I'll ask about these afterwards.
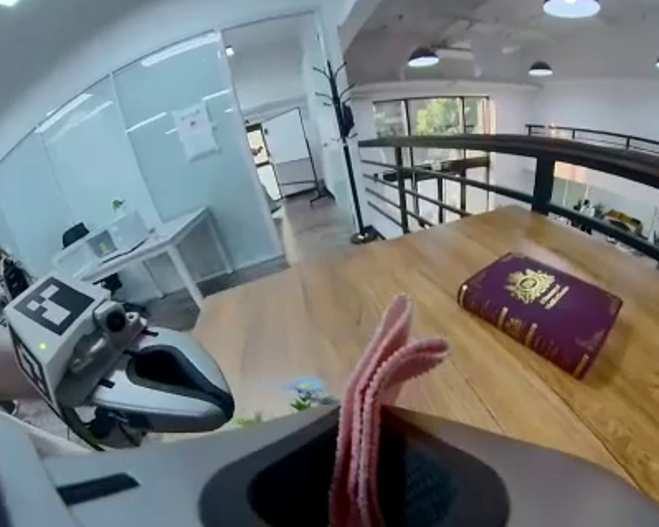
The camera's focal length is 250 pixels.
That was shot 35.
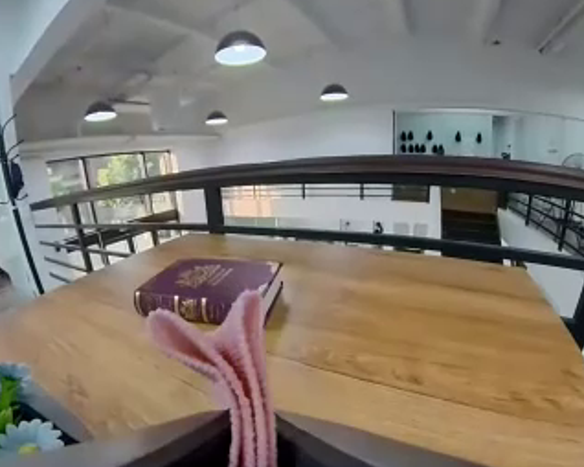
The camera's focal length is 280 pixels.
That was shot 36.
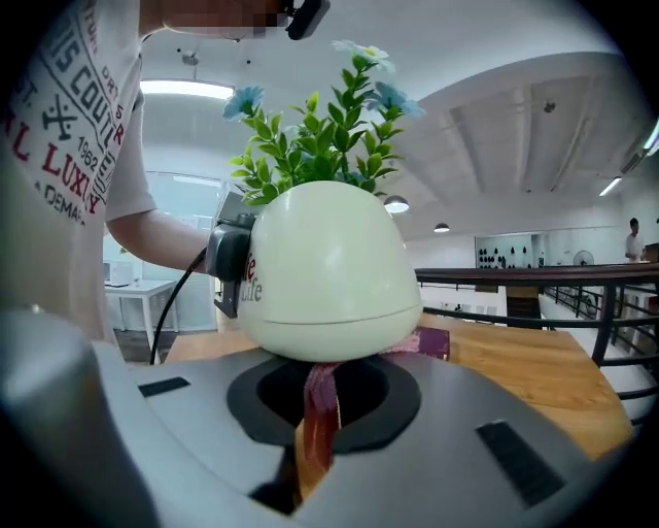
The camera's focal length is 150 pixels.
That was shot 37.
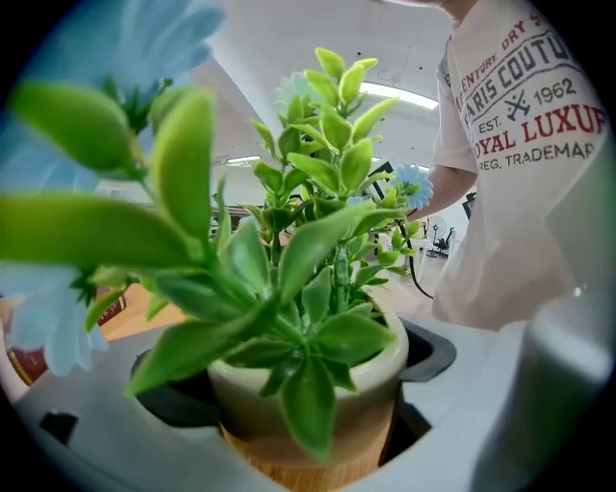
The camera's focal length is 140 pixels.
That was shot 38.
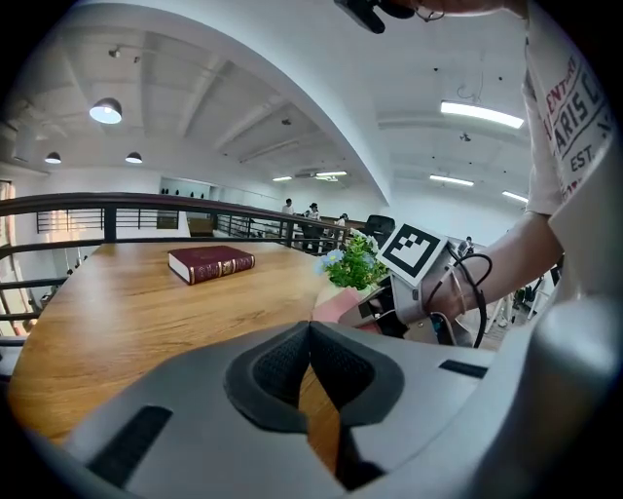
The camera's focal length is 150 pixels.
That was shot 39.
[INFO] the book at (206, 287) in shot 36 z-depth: 409 mm
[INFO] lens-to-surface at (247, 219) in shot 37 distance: 150 mm
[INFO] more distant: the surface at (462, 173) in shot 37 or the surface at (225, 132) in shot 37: the surface at (462, 173) in shot 37
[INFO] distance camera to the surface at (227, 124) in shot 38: 2543 mm
